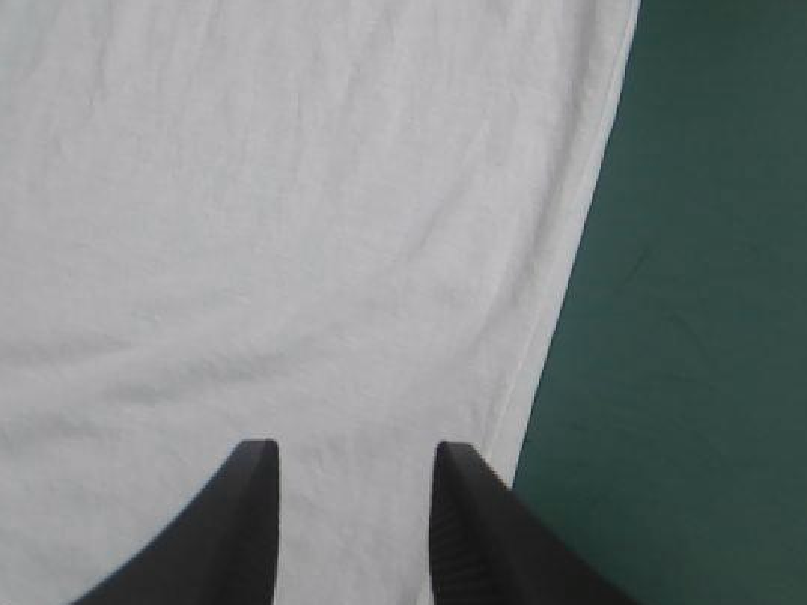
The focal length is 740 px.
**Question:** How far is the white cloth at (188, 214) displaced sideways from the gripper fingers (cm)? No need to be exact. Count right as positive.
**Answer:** -7

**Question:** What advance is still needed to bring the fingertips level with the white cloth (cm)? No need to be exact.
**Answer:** 21

